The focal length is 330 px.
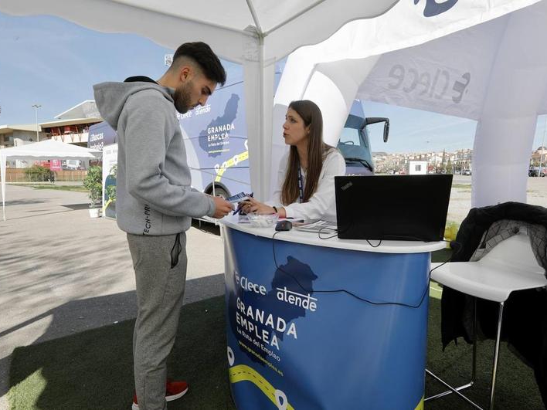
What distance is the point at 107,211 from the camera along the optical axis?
29.2 ft

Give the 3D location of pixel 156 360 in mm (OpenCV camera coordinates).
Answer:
(-533, 710, 1496)

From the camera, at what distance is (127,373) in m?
2.18

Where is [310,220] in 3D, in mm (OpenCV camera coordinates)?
(219, 90, 1933)

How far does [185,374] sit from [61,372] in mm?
831

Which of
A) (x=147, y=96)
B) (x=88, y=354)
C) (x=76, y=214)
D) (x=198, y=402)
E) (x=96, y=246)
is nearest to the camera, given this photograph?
(x=147, y=96)

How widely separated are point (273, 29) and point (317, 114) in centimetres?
105

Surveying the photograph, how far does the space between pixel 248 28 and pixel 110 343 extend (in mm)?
2770

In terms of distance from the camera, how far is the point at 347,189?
1234mm

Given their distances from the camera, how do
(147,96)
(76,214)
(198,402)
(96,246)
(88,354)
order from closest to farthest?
(147,96)
(198,402)
(88,354)
(96,246)
(76,214)

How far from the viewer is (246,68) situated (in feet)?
9.40

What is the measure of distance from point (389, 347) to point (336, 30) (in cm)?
191

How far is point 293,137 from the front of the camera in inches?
85.1

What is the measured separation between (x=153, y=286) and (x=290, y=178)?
3.88 feet

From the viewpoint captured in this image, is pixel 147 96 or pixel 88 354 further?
pixel 88 354

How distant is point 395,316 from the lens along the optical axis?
1254 millimetres

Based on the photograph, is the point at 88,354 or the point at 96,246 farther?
the point at 96,246

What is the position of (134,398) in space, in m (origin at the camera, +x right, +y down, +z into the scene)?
(-0.78, 1.08, 1.84)

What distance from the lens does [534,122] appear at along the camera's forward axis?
3.82m

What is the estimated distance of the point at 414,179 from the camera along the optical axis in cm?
116

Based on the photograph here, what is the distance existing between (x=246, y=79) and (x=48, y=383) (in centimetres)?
268

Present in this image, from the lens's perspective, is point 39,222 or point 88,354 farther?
point 39,222

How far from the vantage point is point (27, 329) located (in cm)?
280
